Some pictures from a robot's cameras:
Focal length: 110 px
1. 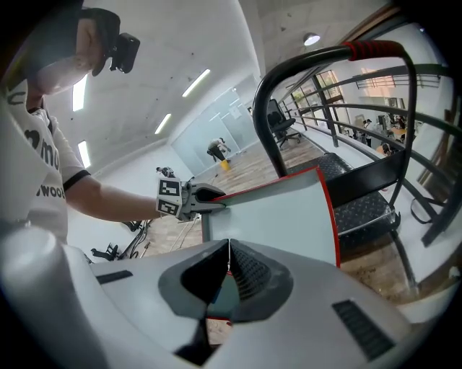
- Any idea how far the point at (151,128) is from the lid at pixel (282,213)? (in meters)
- ~6.30 metres
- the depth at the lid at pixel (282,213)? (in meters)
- Roughly 0.21 metres from the viewpoint.
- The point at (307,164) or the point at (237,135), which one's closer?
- Closer: the point at (307,164)
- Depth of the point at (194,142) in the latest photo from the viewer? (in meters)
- Somewhere near 4.91 metres.
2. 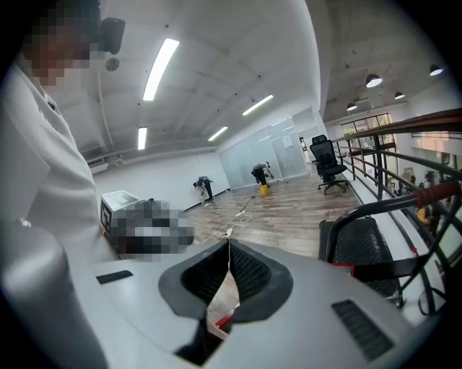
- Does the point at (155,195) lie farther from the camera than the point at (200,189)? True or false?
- False.
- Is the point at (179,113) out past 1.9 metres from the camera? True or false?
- True.
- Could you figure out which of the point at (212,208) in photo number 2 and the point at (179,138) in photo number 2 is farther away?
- The point at (179,138) in photo number 2 is deeper.
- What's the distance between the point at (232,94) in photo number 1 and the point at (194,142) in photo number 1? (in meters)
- It comes to 2.74 metres.
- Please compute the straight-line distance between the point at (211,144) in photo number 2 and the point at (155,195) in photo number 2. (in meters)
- Close to 3.75 metres.
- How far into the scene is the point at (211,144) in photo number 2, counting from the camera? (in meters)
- The camera is 5.71 metres from the point at (211,144) in photo number 2.
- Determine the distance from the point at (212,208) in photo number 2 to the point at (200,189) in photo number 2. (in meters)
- The distance is about 1.83 metres.
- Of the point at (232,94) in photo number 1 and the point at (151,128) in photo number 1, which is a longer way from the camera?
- The point at (151,128) in photo number 1 lies farther out.
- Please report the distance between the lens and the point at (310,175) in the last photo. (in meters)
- About 3.51 metres from the camera.
